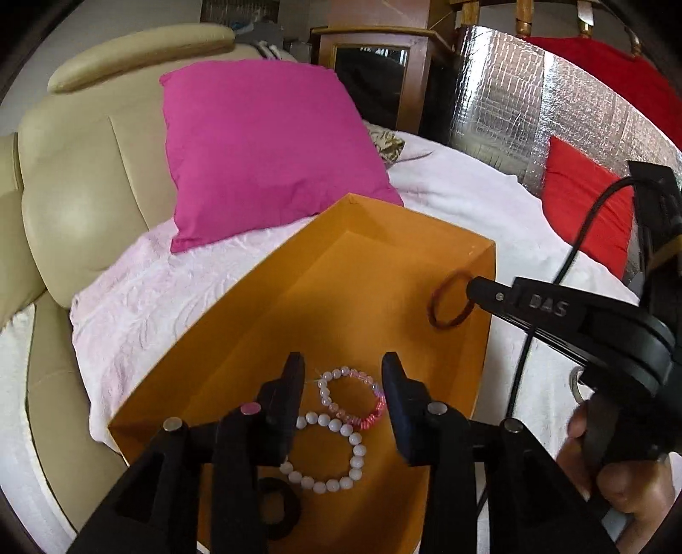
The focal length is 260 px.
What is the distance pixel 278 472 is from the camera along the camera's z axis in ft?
0.493

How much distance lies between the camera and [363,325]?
0.831 ft

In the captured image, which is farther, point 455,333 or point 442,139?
point 442,139

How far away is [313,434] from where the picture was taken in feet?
0.570

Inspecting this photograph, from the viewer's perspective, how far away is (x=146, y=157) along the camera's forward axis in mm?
304

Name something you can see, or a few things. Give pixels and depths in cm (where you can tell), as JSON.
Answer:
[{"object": "magenta pillow", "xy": [264, 149], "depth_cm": 31.4}, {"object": "white bead bracelet", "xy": [330, 456]}, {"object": "dark red tie", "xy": [448, 305]}, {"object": "beige headboard", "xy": [77, 179]}, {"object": "black hair tie", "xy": [279, 507]}, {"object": "orange box", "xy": [371, 273], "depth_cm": 31.0}]

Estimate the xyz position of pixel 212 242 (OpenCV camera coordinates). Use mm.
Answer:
(-183, -72, 340)

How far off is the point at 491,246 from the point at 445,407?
0.852ft

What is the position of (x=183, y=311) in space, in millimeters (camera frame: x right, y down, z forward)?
(-176, 22, 255)

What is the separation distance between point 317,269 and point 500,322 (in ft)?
0.756

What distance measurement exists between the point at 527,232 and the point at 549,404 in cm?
40.2

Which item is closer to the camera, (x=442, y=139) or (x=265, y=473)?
(x=265, y=473)

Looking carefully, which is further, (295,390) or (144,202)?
(144,202)

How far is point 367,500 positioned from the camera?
0.140 meters

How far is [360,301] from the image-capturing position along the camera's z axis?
0.910 feet

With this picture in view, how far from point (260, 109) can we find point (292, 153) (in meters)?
0.094

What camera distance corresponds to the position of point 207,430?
0.228 feet

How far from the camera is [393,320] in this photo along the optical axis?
0.261 meters
